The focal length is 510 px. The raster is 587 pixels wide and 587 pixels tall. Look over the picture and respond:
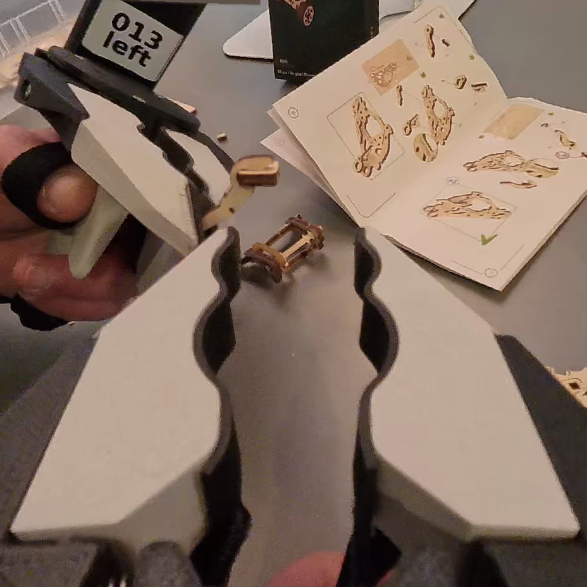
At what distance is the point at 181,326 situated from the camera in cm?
9.5

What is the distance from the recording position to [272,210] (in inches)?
13.41

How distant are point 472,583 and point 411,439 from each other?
0.063 ft

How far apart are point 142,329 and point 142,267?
130mm

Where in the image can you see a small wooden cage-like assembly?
[283, 248]

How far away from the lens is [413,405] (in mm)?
80

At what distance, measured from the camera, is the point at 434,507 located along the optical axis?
0.217 feet

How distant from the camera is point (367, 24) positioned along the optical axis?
37.5 cm

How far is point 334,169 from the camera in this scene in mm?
298

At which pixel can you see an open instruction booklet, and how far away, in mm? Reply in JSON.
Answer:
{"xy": [448, 147], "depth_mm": 332}

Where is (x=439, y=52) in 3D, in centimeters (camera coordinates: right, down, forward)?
(9.9, -16.4, 33.8)

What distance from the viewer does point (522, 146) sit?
316mm

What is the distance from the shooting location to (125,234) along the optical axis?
0.23m

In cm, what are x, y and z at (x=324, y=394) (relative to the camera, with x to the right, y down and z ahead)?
(1.5, 4.7, 24.1)
